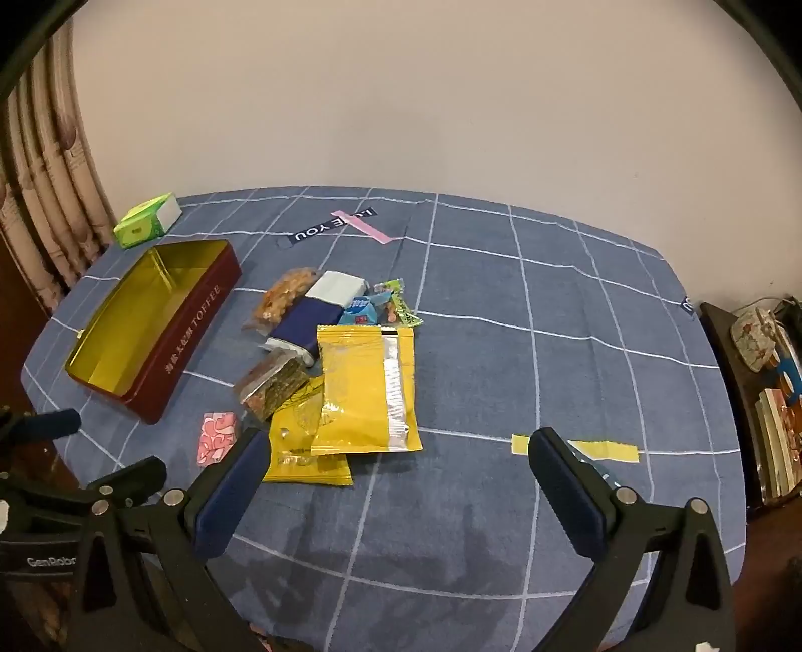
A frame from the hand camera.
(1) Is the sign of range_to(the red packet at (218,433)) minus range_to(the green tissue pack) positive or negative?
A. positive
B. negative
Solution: B. negative
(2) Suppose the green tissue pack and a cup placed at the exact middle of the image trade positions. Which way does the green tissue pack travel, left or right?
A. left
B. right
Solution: B. right
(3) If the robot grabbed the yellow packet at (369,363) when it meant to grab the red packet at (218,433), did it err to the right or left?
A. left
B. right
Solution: B. right
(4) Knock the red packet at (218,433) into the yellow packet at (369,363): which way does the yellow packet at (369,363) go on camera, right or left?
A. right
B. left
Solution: A. right
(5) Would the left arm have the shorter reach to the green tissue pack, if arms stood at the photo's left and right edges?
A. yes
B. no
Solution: A. yes
